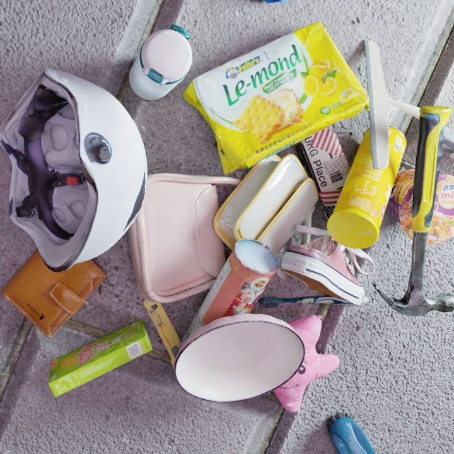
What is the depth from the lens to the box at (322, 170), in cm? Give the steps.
Edges: (297, 144), (331, 215)
True size parallel to the image plane ≈ 12.6 cm
Apparent size = sqrt((331 - 297)^2 + (215 - 144)^2) = 79 px
Focal length ≈ 580 px
Distance from the camera = focal length * true size / apparent size = 580 * 12.6 / 79 = 92.5 cm
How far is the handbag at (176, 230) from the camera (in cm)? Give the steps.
Edges: (173, 173), (173, 302)
True size parallel to the image plane ≈ 19.8 cm
Apparent size = 302 - 173 = 129 px
Distance from the camera = focal length * true size / apparent size = 580 * 19.8 / 129 = 89.0 cm
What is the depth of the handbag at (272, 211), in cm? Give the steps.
Edges: (227, 246), (305, 171)
True size parallel to the image plane ≈ 16.7 cm
Apparent size = sqrt((305 - 227)^2 + (246 - 171)^2) = 108 px
Distance from the camera = focal length * true size / apparent size = 580 * 16.7 / 108 = 89.7 cm
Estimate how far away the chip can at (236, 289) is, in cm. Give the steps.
Edges: (244, 238), (185, 339)
True size parallel to the image plane ≈ 17.2 cm
Apparent size = sqrt((244 - 185)^2 + (339 - 238)^2) = 117 px
Distance from the camera = focal length * true size / apparent size = 580 * 17.2 / 117 = 85.3 cm
